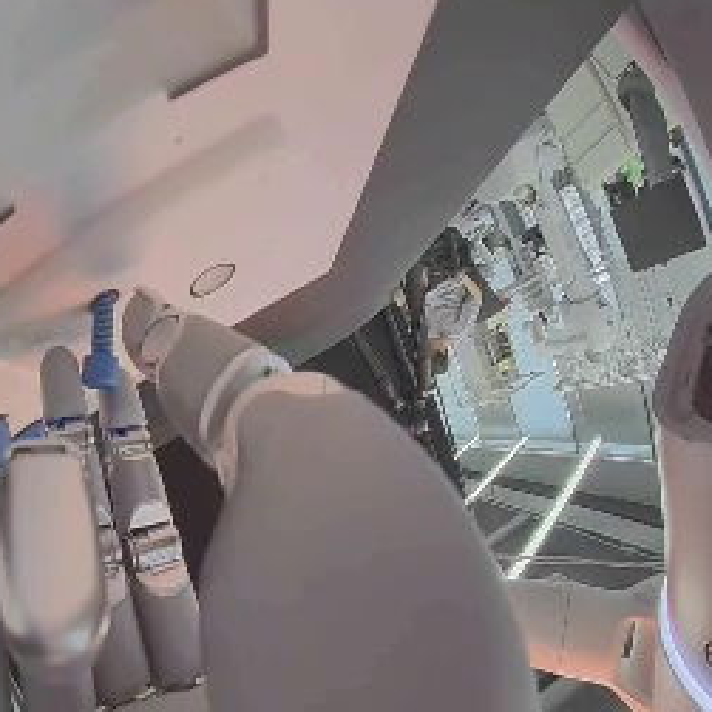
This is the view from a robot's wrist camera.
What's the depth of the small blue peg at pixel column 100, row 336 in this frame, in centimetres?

10.5 cm.

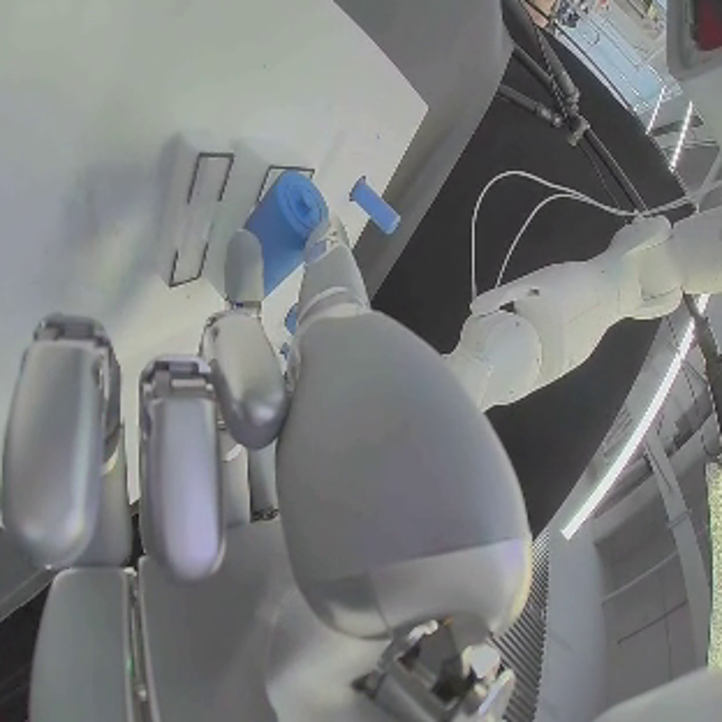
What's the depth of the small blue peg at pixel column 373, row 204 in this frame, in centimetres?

22.7 cm.

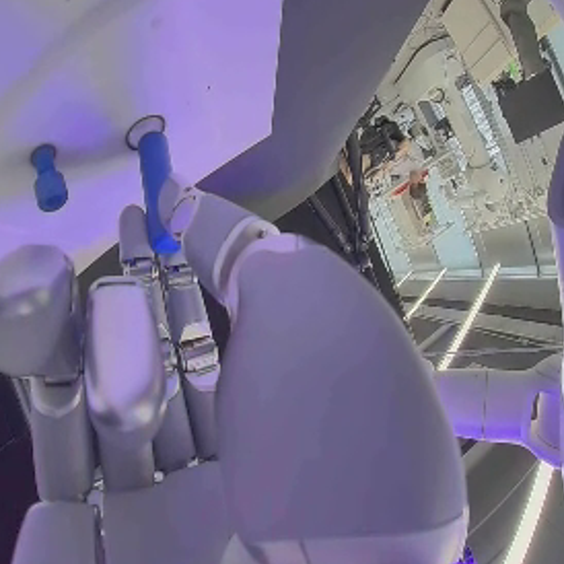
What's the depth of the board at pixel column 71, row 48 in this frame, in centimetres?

5.9 cm.

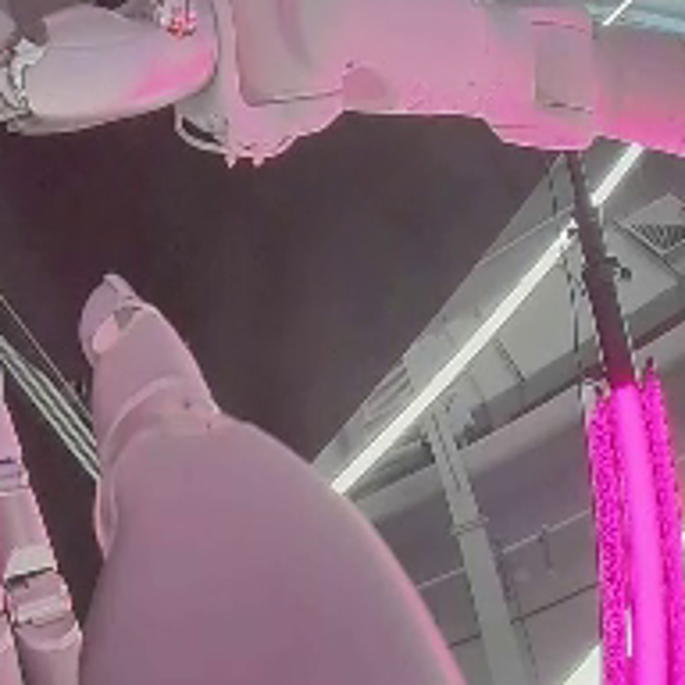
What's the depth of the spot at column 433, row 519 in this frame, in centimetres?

287.9 cm.

